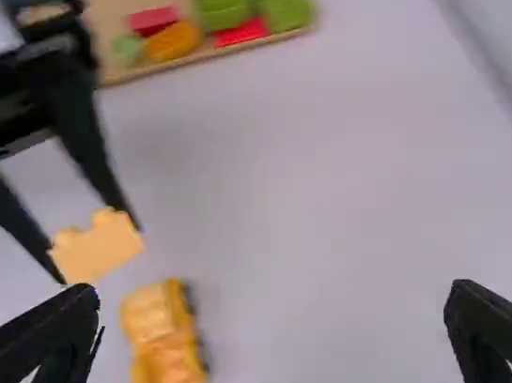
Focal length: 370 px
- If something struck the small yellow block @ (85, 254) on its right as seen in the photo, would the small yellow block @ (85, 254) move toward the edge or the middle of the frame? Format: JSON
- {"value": "the edge"}
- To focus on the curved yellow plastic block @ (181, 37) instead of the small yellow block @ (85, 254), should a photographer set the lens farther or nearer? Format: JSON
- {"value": "farther"}
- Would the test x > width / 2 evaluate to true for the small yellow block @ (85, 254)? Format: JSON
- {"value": "no"}
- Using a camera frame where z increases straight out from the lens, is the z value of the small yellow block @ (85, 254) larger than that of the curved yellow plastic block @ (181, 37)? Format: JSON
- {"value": "no"}
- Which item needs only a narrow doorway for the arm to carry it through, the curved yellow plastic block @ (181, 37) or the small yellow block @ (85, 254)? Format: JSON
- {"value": "the small yellow block"}
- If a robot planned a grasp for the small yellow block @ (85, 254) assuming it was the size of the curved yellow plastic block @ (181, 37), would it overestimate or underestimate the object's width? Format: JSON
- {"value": "overestimate"}
